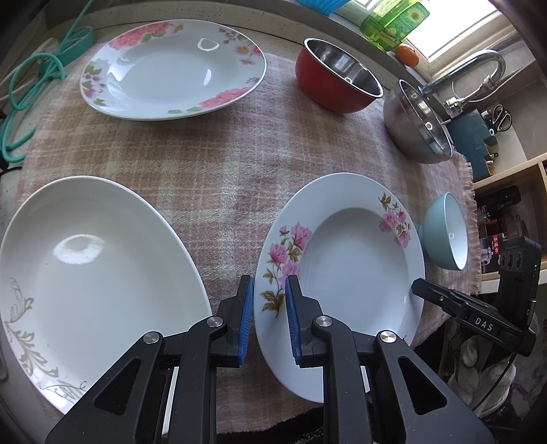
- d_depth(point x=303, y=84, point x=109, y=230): 0.083 m
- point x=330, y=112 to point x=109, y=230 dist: 0.254 m
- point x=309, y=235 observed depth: 0.147 m
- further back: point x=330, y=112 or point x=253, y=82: point x=330, y=112
